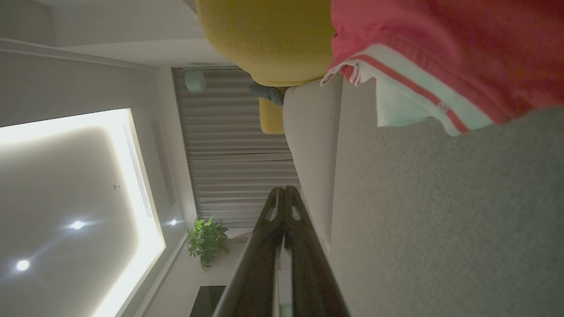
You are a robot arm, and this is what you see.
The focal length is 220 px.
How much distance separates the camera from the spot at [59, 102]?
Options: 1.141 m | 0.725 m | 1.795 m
1.795 m
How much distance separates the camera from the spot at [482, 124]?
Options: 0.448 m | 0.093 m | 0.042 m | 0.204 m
0.093 m
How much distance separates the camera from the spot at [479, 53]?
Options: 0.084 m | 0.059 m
0.084 m
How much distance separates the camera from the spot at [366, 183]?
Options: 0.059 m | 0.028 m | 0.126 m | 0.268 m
0.268 m
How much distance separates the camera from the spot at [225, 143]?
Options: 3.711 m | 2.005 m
3.711 m
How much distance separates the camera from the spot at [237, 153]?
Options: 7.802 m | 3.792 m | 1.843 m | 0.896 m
3.792 m
